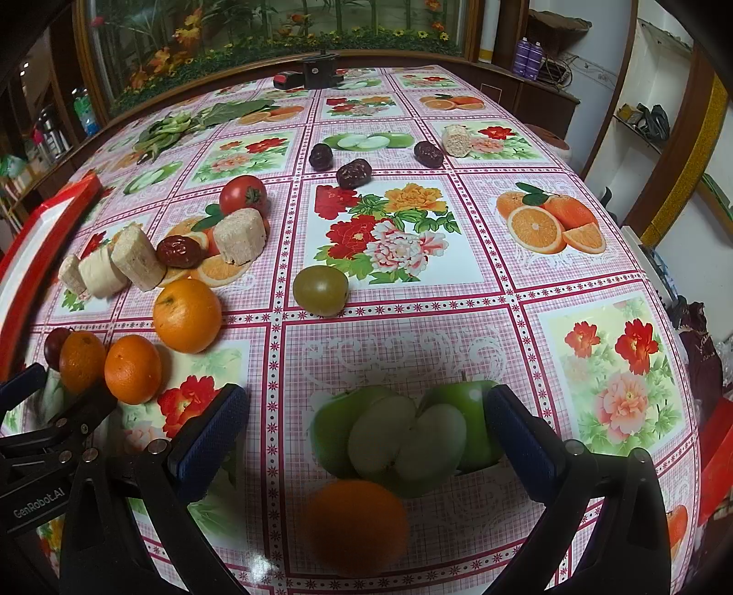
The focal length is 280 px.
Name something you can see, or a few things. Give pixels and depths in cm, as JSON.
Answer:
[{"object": "blurred orange", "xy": [358, 527], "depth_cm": 6.3}]

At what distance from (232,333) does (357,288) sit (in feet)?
0.22

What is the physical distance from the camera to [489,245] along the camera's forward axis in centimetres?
15.3

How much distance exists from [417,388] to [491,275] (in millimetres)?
75

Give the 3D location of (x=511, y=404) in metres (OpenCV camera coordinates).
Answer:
(0.053, 0.036, 0.087)

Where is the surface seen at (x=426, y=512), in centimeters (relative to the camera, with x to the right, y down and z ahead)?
(2.4, 7.9, 8.4)

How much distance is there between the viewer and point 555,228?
0.16 meters

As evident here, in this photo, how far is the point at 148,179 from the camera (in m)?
0.22

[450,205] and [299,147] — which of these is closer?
[450,205]

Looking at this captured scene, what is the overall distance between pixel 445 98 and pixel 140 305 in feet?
1.37

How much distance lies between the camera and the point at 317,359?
121mm

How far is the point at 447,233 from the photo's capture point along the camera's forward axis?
0.528 ft

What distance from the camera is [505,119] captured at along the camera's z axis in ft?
0.82

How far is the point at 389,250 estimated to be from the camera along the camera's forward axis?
155 mm

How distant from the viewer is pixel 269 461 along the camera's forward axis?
97mm

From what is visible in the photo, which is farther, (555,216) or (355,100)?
(355,100)

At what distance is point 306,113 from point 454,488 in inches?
14.96

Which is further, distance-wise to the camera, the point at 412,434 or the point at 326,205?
the point at 326,205
